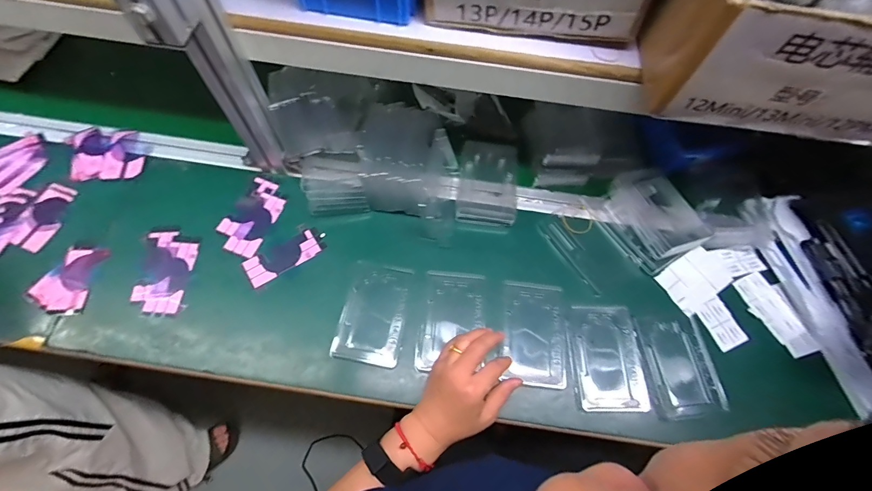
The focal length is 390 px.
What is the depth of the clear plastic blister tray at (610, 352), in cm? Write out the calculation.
Edges: (599, 306), (616, 412)
Real size ≈ 13.8 cm
Apparent size = √((616 - 599)² + (412 - 306)²) = 107 px
Distance from the camera = focal length × real size / apparent size = 390 × 13.8 / 107 = 50.3 cm
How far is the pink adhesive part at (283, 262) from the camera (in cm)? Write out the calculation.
Edges: (246, 275), (324, 234)
Real size ≈ 12.4 cm
Apparent size = √((324 - 246)² + (275 - 234)²) = 88 px
Distance from the camera = focal length × real size / apparent size = 390 × 12.4 / 88 = 55.0 cm
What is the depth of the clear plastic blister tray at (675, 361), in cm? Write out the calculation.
Edges: (670, 319), (695, 417)
Real size ≈ 13.0 cm
Apparent size = √((695 - 670)² + (417 - 319)²) = 101 px
Distance from the camera = focal length × real size / apparent size = 390 × 13.0 / 101 = 50.2 cm
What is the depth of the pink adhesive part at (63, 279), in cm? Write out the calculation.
Edges: (44, 311), (107, 249)
Real size ≈ 11.7 cm
Apparent size = √((107 - 44)² + (311 - 249)²) = 88 px
Distance from the camera = focal length × real size / apparent size = 390 × 11.7 / 88 = 51.9 cm
